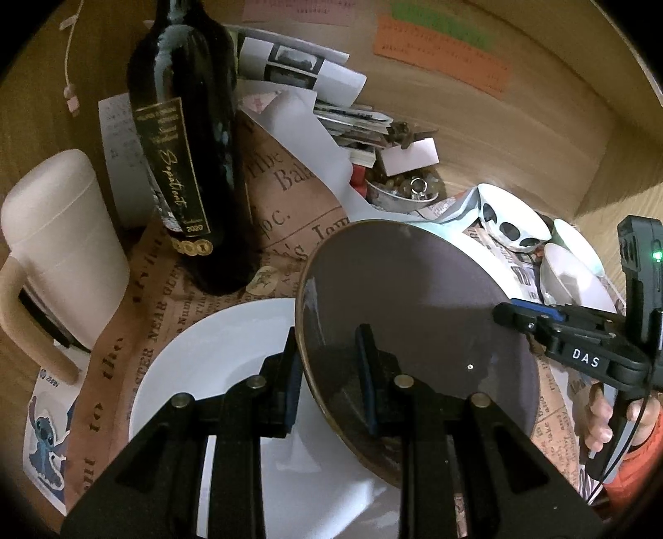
Input: Please tell me the depth of the surface at (179, 217) as seen from the camera.
[A] 14.5 centimeters
[B] 25.3 centimeters
[C] 44.0 centimeters
Output: [A] 14.5 centimeters
Input: Please tell me the depth of the surface at (450, 232) as seen from the camera.
[A] 11.9 centimeters
[B] 7.7 centimeters
[C] 18.5 centimeters
[D] 28.8 centimeters
Output: [D] 28.8 centimeters
Input: Please tell me the depth of the surface at (145, 290) as seen from the camera.
[A] 51.5 centimeters
[B] 17.2 centimeters
[C] 9.9 centimeters
[D] 29.7 centimeters
Output: [B] 17.2 centimeters
Input: Please tell me the depth of the surface at (421, 161) as seen from the camera.
[A] 27.7 centimeters
[B] 142.1 centimeters
[C] 82.4 centimeters
[D] 47.7 centimeters
Output: [A] 27.7 centimeters
